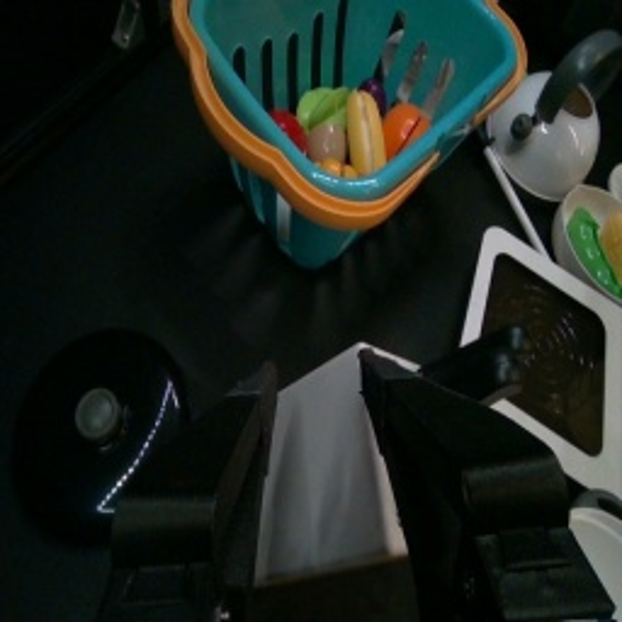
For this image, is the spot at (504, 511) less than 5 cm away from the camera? No.
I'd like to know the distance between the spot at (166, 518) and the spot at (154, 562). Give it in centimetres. Best guess: 0.6 cm.
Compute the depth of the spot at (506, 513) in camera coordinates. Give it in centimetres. Close to 7.1 cm.
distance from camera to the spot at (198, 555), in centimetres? About 6.9 cm.
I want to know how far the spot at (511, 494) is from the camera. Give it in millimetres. The camera is 71 mm from the spot at (511, 494).
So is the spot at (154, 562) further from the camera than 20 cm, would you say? No.
